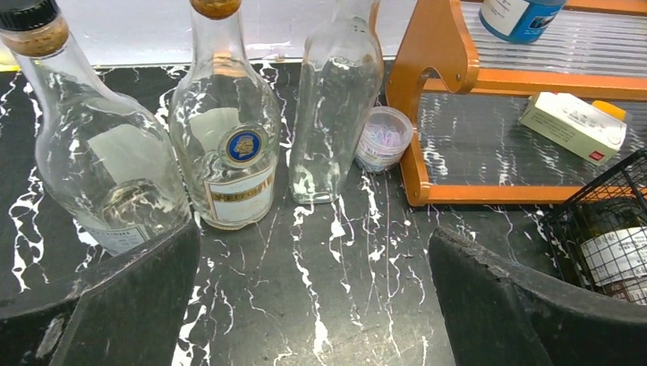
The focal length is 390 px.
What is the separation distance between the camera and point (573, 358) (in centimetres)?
6.5

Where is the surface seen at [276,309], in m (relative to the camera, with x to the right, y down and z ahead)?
(-0.045, 0.119, 0.363)

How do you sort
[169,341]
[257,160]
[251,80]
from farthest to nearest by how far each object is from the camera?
[257,160]
[251,80]
[169,341]

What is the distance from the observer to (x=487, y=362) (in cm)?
9.8

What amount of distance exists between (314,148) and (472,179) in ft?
0.757

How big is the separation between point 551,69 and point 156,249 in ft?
1.258

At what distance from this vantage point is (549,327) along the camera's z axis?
7.2 cm

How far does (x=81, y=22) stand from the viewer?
1.490 ft

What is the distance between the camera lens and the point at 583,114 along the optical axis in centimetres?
48.7

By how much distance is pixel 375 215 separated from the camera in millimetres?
430

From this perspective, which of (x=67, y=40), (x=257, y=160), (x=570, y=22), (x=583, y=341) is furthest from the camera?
(x=570, y=22)

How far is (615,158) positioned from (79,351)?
2.078 feet

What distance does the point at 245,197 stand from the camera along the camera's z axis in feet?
1.101

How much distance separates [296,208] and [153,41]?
0.953ft

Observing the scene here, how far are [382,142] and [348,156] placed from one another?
93 millimetres

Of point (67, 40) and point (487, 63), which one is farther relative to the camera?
point (487, 63)

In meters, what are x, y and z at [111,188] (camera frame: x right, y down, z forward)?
(-0.144, 0.004, 0.258)

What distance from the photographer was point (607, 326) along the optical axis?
5.8 centimetres

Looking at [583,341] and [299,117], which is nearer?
[583,341]

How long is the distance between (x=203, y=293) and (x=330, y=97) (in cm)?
21.7

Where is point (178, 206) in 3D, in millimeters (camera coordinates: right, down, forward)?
(-126, 20, 334)

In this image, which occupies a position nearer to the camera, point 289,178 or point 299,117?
point 299,117

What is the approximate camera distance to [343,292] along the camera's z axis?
0.380 meters
